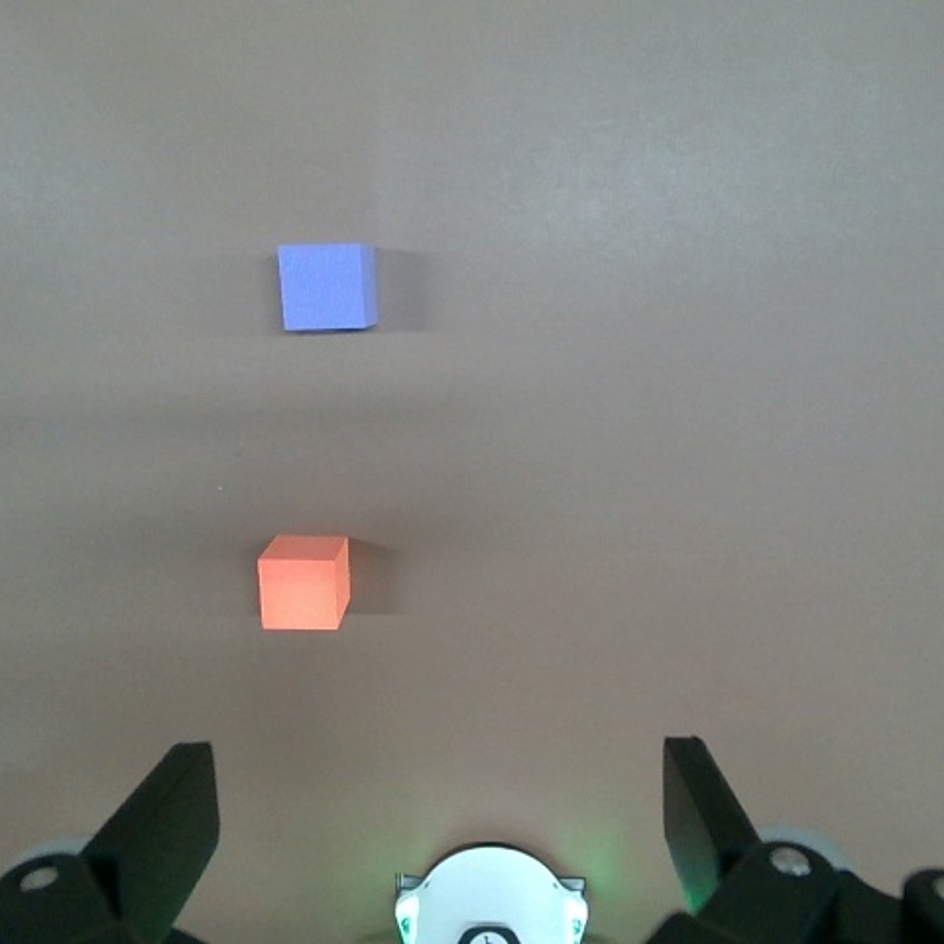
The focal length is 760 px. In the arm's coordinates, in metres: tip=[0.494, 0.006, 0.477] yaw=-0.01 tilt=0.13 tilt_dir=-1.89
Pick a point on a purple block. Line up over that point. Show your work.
Purple block: at (327, 288)
Spot straight below the gripper: (494, 409)
Error right in the picture ≈ -0.118 m
Error up in the picture ≈ 0.098 m
Picture right, in the arm's axes = (cos(yaw), sin(yaw)) = (cos(-0.01), sin(-0.01)) = (1.000, -0.010)
Picture up, in the arm's axes = (-sin(yaw), cos(yaw)) = (0.010, 1.000)
Move = error right × picture right + error up × picture up = -0.118 × (1.000, -0.010) + 0.098 × (0.010, 1.000) = (-0.117, 0.099) m
Goal = tip + move = (0.494, 0.006) + (-0.117, 0.099) = (0.377, 0.105) m
Length of the move = √((-0.117)² + 0.099²) = 0.153 m
Lined up before moving (within 0.02 m)? 0.153 ≥ 0.02, so no
